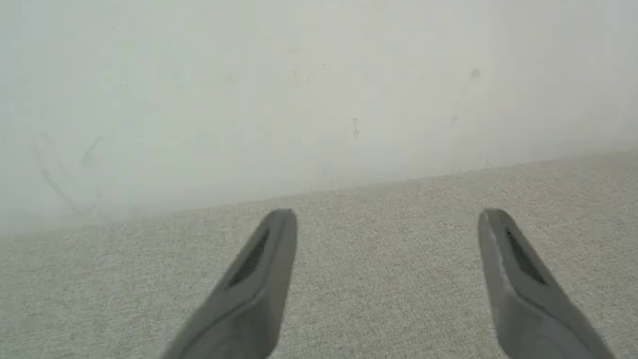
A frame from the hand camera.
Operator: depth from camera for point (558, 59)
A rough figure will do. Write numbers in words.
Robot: four hundred sixty-two millimetres
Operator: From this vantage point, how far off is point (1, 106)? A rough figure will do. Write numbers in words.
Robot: four hundred one millimetres
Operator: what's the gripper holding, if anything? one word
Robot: Nothing
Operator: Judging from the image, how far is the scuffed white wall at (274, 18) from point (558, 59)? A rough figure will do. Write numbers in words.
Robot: two hundred ninety-eight millimetres
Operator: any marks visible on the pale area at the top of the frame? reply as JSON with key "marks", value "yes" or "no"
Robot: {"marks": "yes"}
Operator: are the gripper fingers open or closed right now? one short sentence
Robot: The gripper fingers are open.
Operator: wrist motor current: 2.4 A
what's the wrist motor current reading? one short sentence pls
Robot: The wrist motor current is 2.4 A.
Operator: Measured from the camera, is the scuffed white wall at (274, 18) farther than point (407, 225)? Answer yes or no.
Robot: yes
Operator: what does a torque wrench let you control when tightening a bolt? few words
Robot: How much torque is applied
